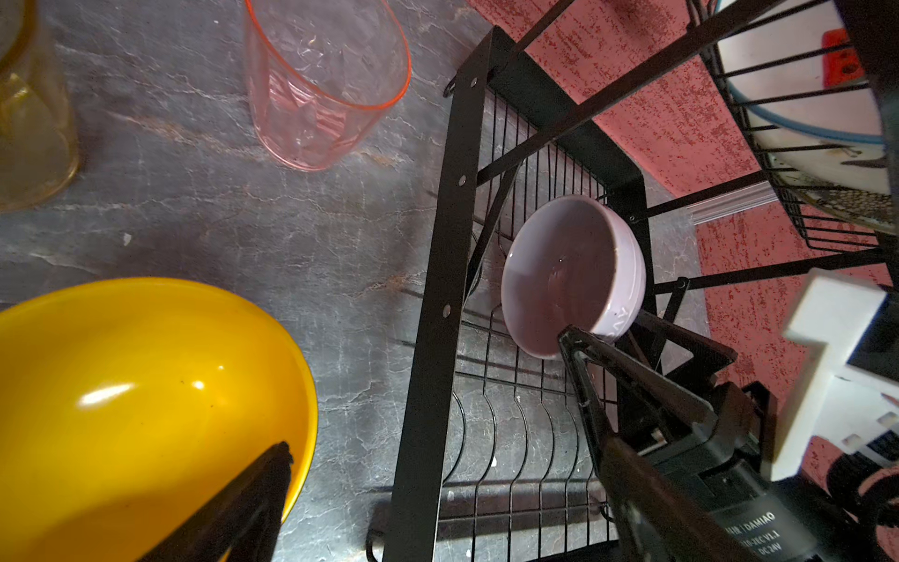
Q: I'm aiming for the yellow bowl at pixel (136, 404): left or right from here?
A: Left
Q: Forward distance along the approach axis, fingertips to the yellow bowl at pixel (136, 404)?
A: 4.7 centimeters
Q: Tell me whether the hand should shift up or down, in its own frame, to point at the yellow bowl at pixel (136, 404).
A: Down
